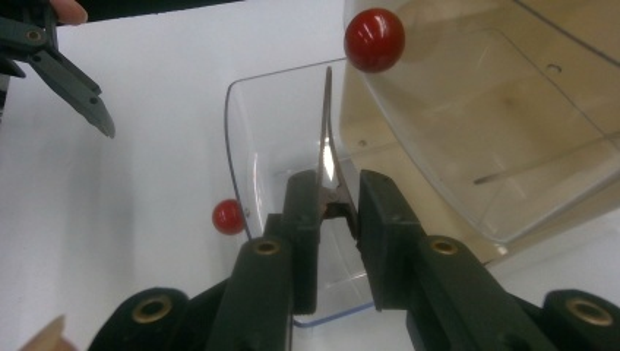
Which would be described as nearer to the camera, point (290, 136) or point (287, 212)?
point (287, 212)

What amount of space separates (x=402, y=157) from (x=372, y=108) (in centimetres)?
3.9

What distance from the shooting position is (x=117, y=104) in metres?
0.265

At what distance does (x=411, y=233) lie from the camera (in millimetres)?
73

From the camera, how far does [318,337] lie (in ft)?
0.577

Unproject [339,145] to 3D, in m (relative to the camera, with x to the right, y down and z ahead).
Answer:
(0.023, -0.022, 0.238)

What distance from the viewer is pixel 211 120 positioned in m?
0.257

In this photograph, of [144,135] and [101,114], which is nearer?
[101,114]

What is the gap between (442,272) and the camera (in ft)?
0.198

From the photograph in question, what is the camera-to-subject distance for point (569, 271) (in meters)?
0.193

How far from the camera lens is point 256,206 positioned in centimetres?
21.6

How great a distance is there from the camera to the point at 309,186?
0.093 metres

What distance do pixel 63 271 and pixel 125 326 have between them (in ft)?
0.623

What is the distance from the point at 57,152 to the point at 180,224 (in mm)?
120

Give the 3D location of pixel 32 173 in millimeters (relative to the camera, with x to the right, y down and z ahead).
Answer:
(-201, -1, 230)

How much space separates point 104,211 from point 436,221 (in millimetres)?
218

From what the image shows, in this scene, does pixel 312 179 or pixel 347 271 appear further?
pixel 347 271

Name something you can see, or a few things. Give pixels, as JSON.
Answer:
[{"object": "clear drawer", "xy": [252, 146]}]
